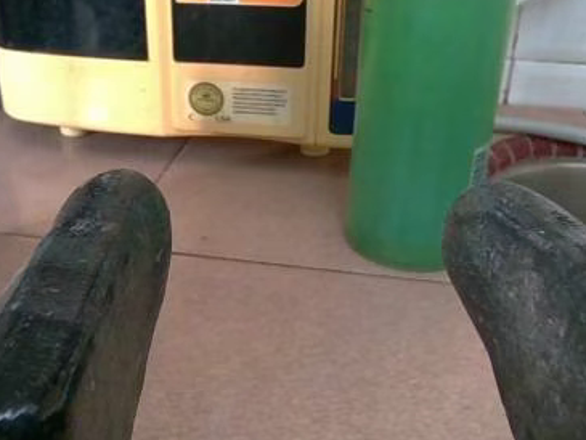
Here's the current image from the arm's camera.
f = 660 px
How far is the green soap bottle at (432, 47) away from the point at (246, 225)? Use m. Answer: approx 0.126 m
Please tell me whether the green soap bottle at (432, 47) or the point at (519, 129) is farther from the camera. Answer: The point at (519, 129) lies farther out.
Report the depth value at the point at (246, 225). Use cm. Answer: Approximately 31.6 cm.
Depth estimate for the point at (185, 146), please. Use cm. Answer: 39.8 cm or so.
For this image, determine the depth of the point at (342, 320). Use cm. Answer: The depth is 25.6 cm.
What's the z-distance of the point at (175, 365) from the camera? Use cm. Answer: It's about 22.8 cm away.
